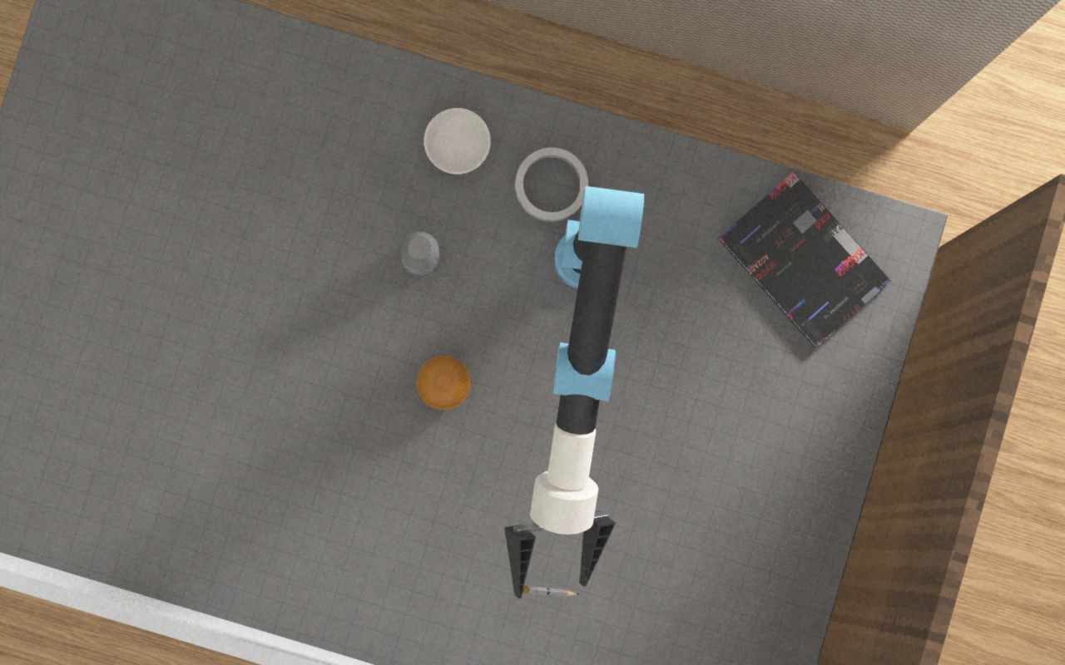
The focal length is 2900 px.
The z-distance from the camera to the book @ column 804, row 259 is 13 feet.
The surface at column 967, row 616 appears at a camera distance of 15 feet.
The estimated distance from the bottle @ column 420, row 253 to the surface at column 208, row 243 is 1 foot.
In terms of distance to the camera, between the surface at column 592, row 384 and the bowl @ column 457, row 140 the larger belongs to the bowl @ column 457, row 140.
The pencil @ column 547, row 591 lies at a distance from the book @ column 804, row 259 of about 2 feet.
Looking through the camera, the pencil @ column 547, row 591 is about 11 feet away.
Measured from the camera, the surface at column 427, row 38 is 15 feet away.
